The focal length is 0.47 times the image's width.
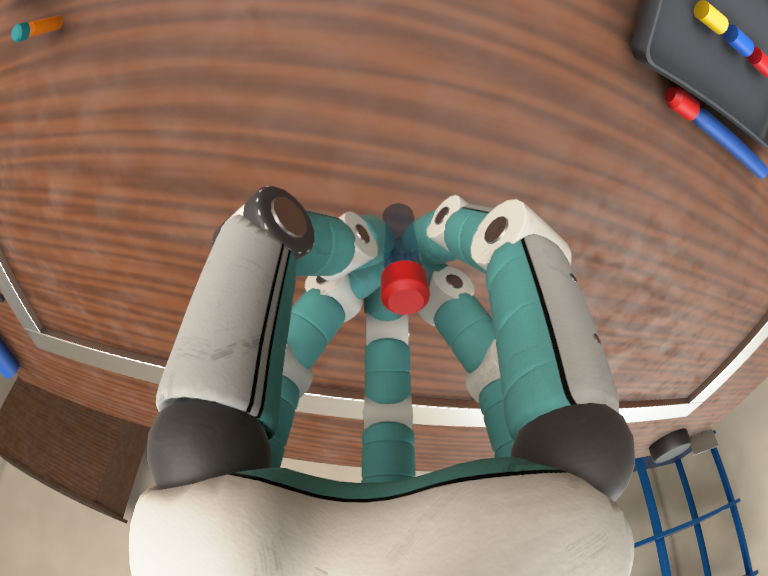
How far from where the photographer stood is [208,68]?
0.187 metres

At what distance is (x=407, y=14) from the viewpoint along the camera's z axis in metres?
0.169

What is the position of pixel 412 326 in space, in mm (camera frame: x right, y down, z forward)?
(27, 37, 344)

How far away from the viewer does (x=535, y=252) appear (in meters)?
0.065

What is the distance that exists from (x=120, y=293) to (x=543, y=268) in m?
0.416

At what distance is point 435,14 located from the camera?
0.168 meters

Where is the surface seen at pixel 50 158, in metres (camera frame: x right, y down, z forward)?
(-0.306, -0.119, 0.216)

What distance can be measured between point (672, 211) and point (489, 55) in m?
0.213

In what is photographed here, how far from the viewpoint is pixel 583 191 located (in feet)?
0.791

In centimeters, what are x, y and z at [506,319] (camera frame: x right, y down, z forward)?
(2.2, 0.6, 6.1)

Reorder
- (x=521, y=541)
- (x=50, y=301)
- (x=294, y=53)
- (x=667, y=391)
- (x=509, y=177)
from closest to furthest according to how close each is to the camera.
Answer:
(x=521, y=541) < (x=294, y=53) < (x=509, y=177) < (x=50, y=301) < (x=667, y=391)

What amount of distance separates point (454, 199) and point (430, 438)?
1.577 feet

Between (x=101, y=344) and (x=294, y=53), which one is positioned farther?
(x=101, y=344)

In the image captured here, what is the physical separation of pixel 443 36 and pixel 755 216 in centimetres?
36.8

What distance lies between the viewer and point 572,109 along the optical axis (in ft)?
0.658

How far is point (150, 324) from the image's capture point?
35.9 centimetres

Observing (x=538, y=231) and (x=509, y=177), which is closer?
(x=538, y=231)

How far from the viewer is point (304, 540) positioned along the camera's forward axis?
3.3 cm

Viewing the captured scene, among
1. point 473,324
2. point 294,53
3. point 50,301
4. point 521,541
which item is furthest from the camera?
point 50,301

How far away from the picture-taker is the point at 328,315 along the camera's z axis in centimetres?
11.7

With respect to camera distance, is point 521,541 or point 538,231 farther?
point 538,231

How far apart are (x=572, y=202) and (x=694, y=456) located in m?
2.870

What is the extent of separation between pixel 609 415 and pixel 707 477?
2975 millimetres
